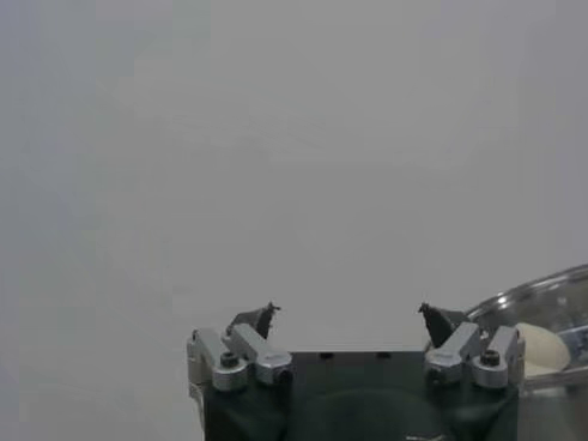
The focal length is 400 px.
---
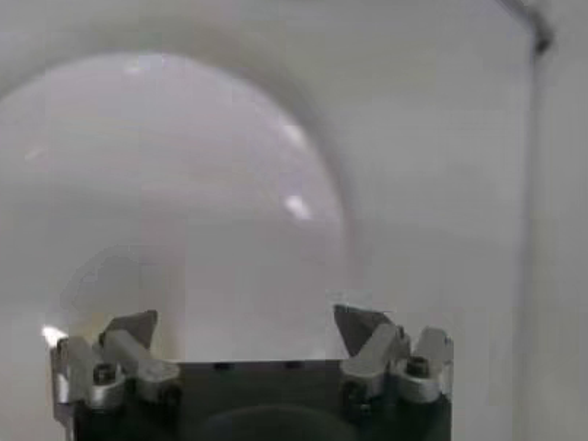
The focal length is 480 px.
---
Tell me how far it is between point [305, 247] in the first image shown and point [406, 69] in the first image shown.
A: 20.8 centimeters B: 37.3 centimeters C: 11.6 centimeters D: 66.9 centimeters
B

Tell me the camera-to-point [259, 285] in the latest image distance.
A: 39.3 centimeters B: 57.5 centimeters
A

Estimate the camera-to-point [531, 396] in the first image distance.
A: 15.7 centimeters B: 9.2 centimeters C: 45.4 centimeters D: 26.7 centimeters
D

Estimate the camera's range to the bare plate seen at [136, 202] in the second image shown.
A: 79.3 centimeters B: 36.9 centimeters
B

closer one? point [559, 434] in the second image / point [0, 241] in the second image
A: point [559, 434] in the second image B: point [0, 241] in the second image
B

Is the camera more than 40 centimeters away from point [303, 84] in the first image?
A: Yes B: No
A

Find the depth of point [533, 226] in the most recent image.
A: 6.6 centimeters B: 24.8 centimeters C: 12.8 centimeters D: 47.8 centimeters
D

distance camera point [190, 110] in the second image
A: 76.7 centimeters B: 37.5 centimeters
B

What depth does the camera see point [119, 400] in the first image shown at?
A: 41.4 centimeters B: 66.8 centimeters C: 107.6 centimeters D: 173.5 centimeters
B

